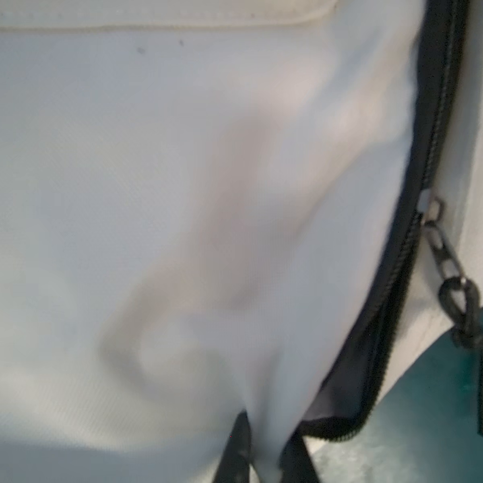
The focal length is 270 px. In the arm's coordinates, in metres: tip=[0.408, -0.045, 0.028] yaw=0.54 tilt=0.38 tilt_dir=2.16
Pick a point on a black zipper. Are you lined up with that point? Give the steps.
Black zipper: at (373, 333)
Going straight down, the gripper lands at: (266, 408)
Offset right in the image ≈ 0.038 m
Offset up in the image ≈ 0.024 m
Image right, in the arm's axes = (cos(yaw), sin(yaw)) = (cos(0.54), sin(0.54)) = (0.858, 0.514)
Image up, in the arm's axes = (-sin(yaw), cos(yaw)) = (-0.514, 0.858)
Move = offset right × image right + offset up × image up = 0.038 × (0.858, 0.514) + 0.024 × (-0.514, 0.858) = (0.020, 0.040) m
Target = tip + move = (0.408, -0.045) + (0.020, 0.040) = (0.428, -0.005) m
Length of the move = √(0.020² + 0.040²) = 0.045 m
Lined up (within 0.02 m)? 0.045 ≥ 0.02, so no
